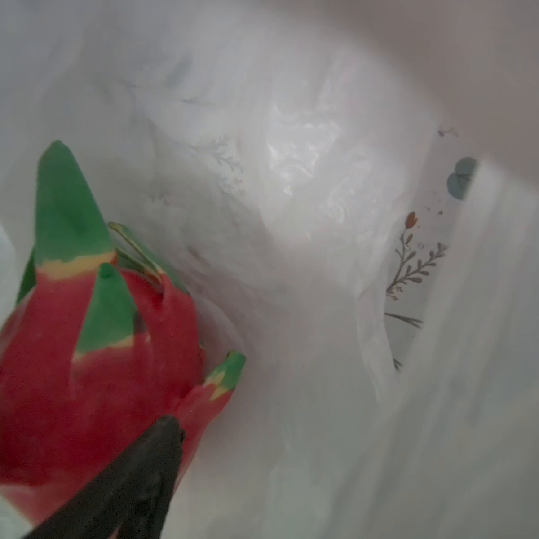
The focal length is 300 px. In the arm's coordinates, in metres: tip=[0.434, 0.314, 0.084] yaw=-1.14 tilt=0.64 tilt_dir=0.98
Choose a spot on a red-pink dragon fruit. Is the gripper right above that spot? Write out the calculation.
Red-pink dragon fruit: pixel (85, 364)
Spot straight below the gripper: (359, 379)
Gap right in the picture ≈ -0.097 m
Gap up in the picture ≈ 0.015 m
Picture right, in the arm's axes = (cos(yaw), sin(yaw)) = (cos(-1.14), sin(-1.14)) = (0.418, -0.909)
Picture up, in the arm's axes = (-sin(yaw), cos(yaw)) = (0.909, 0.418)
Move = gap right × picture right + gap up × picture up = -0.097 × (0.418, -0.909) + 0.015 × (0.909, 0.418) = (-0.027, 0.094) m
New position = tip + move = (0.434, 0.314) + (-0.027, 0.094) = (0.407, 0.408) m
Length of the move = √((-0.027)² + 0.094²) = 0.098 m
Lined up (within 0.02 m)? 0.098 ≥ 0.02, so no
